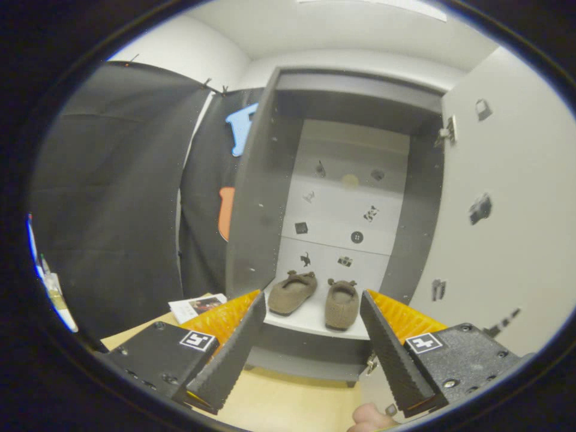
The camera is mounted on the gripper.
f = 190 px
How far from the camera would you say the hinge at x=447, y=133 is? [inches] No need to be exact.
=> about 9 inches
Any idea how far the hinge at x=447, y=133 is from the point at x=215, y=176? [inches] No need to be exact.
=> about 36 inches
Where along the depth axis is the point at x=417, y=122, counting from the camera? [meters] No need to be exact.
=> about 0.34 meters
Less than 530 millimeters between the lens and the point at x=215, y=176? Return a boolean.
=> false
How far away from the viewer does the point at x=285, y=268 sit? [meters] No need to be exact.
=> about 0.63 meters
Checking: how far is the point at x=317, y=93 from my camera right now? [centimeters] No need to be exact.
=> about 33 centimeters
